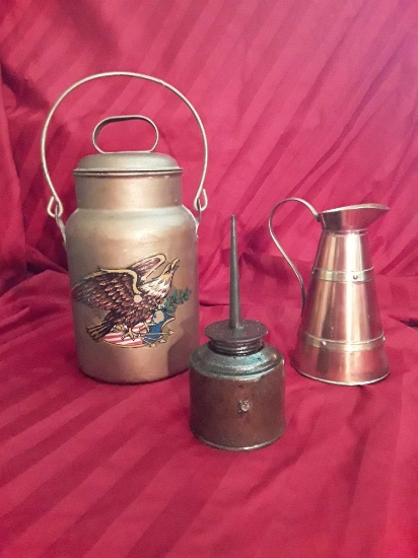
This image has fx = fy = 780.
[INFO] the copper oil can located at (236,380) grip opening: 0.063 meters
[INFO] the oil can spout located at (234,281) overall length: 0.078 meters
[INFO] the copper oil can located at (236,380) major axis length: 0.158 meters
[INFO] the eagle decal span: 0.087 meters
